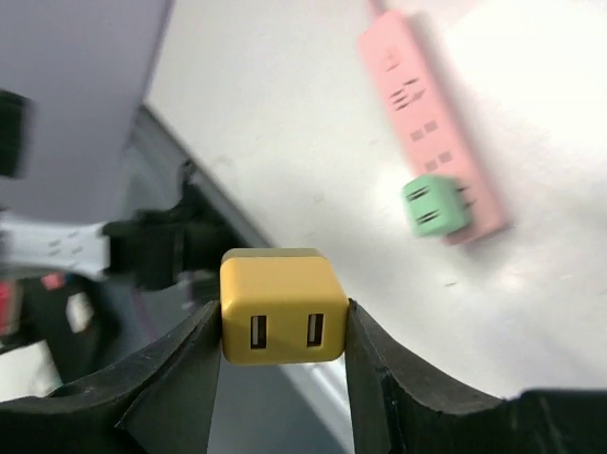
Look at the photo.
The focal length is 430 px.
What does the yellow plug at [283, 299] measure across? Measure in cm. Best guess: 3.9 cm.
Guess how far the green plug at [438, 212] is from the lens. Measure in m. Roughly 0.289 m.
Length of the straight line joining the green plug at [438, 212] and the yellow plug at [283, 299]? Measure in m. approx 0.192 m
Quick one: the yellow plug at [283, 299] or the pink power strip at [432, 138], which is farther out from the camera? Looks like the pink power strip.
